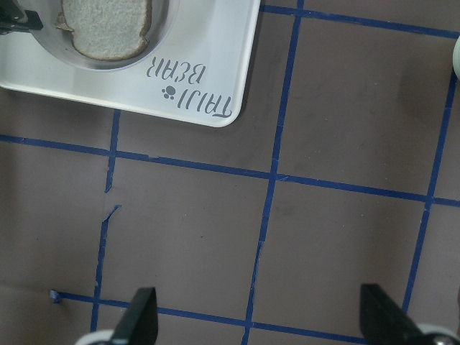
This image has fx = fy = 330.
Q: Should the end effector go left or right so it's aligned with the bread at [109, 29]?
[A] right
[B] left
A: B
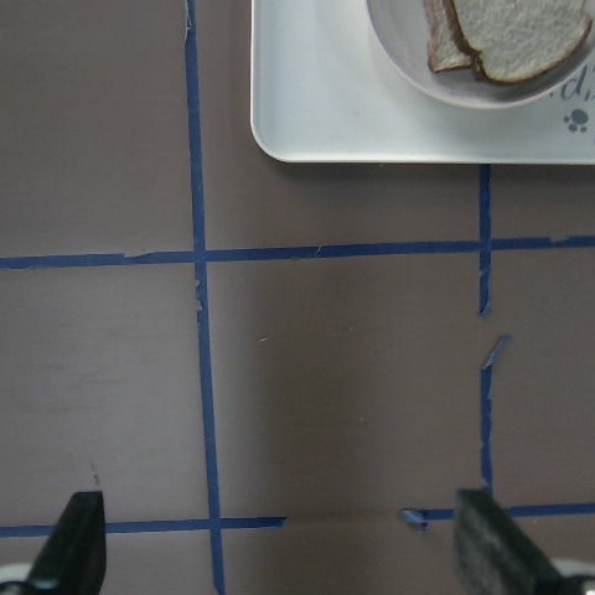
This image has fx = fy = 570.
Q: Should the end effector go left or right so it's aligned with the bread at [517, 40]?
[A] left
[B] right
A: B
